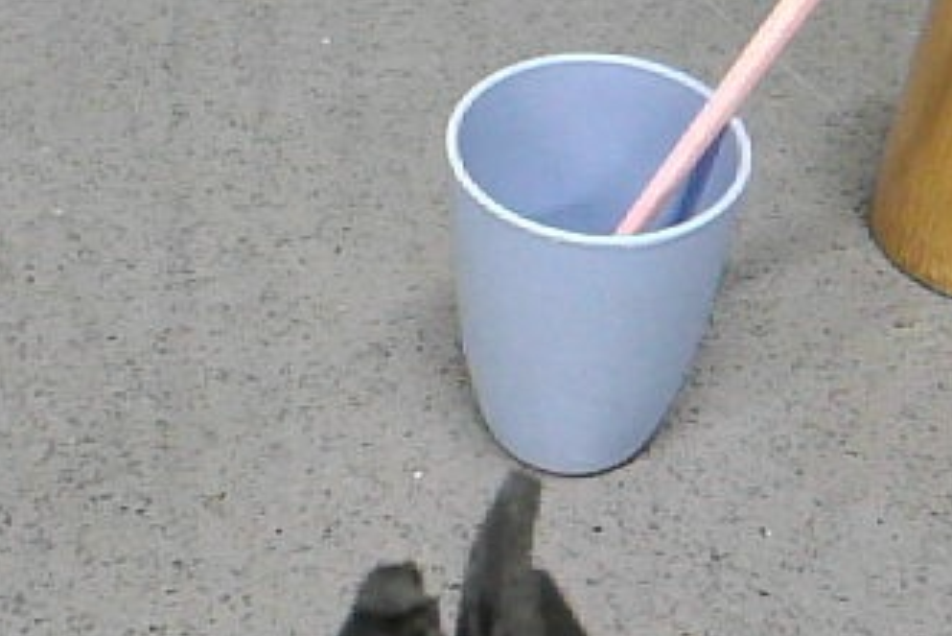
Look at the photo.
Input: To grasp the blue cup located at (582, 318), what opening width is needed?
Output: My estimate is 70 mm.
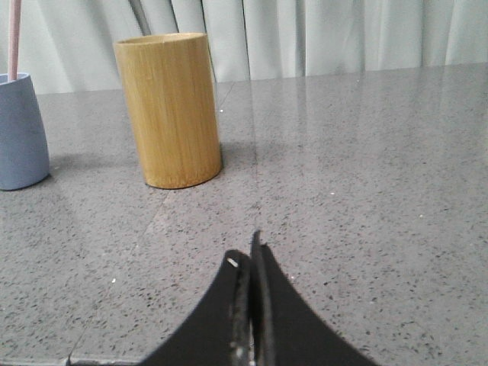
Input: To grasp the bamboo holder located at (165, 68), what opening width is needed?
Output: My estimate is 77 mm.
